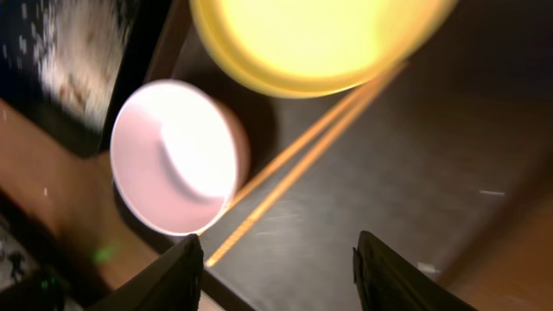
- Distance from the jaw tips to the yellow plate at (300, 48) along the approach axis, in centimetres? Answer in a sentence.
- The along-axis distance from the fingertips to the yellow plate at (300, 48) works out to 14.8 cm.
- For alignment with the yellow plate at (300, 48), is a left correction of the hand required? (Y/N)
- N
